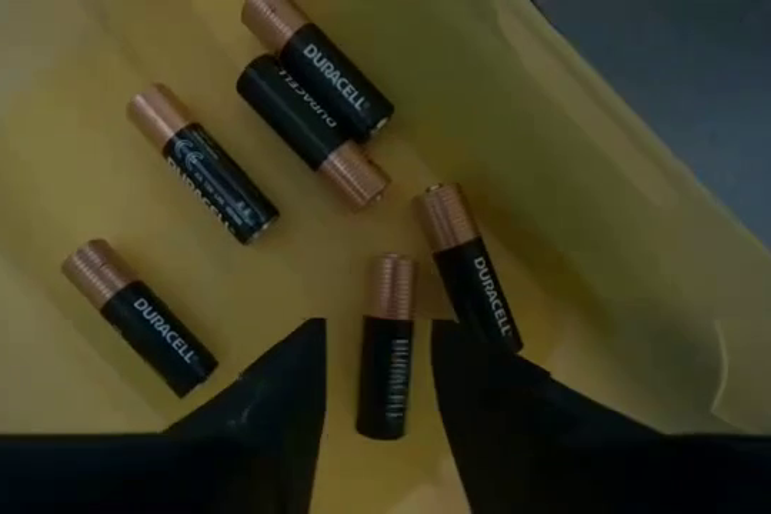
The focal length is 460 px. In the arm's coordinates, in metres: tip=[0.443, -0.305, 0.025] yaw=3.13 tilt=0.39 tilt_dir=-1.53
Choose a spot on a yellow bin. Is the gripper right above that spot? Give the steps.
Yellow bin: pixel (2, 100)
Spot straight below the gripper: (374, 333)
Gap right in the image ≈ -0.108 m
Gap up in the image ≈ 0.065 m
Image right, in the arm's axes = (cos(yaw), sin(yaw)) = (cos(3.13), sin(3.13)) = (-1.000, 0.012)
Image up, in the arm's axes = (-sin(yaw), cos(yaw)) = (-0.012, -1.000)
Move = gap right × image right + gap up × image up = -0.108 × (-1.000, 0.012) + 0.065 × (-0.012, -1.000) = (0.107, -0.066) m
New position = tip + move = (0.443, -0.305) + (0.107, -0.066) = (0.550, -0.371) m
Distance to move = √(0.107² + (-0.066)²) = 0.126 m
Lined up (within 0.02 m)? 0.126 ≥ 0.02, so no
